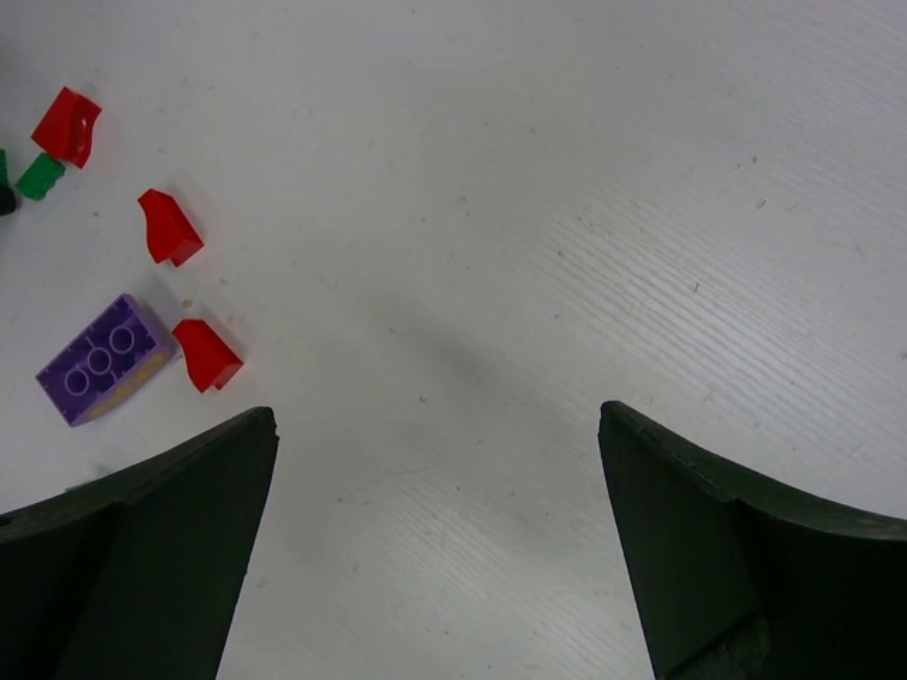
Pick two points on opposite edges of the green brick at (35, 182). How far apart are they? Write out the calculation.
True size ≈ 2.5 cm
Endpoints: (24, 196), (54, 160)
Apparent size = sqrt((54 - 24)^2 + (196 - 160)^2) = 47 px
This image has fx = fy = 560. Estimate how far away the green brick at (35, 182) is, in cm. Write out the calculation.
Depth = focal length * true size / apparent size = 560 * 2.5 / 47 = 29.8 cm
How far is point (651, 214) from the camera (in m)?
0.243
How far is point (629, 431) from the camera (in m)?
0.123
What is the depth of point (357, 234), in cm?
26.4
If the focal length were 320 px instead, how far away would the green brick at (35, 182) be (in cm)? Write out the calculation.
Depth = focal length * true size / apparent size = 320 * 2.5 / 47 = 17.0 cm
